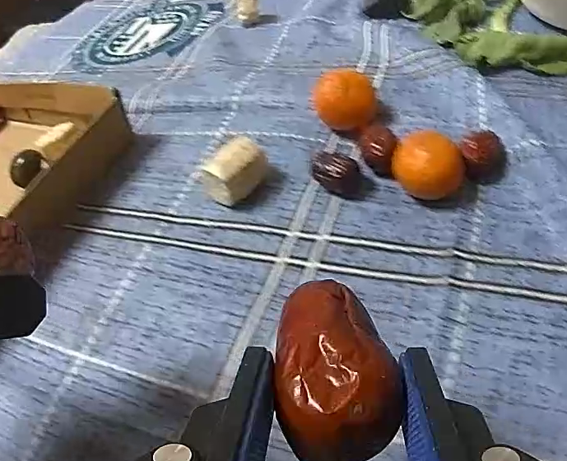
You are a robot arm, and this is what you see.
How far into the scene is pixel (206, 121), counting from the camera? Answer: It's roughly 312 mm from the lens.
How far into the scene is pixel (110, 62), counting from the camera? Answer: It's roughly 414 mm from the lens.
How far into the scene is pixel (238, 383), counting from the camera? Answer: It's roughly 103 mm from the lens.
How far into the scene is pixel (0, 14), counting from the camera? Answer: It's roughly 1301 mm from the lens.
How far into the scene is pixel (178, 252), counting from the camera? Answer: It's roughly 242 mm from the lens.
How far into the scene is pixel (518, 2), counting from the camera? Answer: It's roughly 352 mm from the lens.
